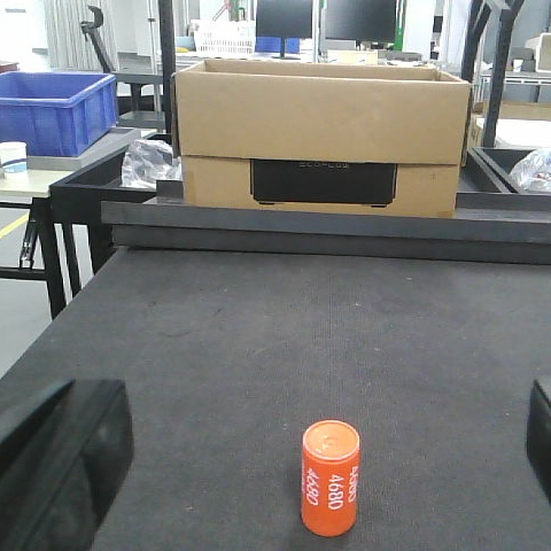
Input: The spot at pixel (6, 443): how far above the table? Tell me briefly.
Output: Its height is 13 inches.
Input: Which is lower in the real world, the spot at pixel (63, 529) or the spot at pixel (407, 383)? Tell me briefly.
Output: The spot at pixel (407, 383) is lower.
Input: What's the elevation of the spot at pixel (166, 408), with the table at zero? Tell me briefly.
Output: It's 0 inches up.
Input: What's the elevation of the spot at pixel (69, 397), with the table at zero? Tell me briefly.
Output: It's 13 inches up.
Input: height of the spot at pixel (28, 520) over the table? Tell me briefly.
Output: It's 13 inches up.
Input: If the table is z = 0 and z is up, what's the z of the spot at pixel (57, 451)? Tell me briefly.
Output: It's 13 inches up.
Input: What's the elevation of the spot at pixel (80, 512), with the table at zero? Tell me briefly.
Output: It's 13 inches up.
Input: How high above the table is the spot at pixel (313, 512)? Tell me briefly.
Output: It's 1 inch up.
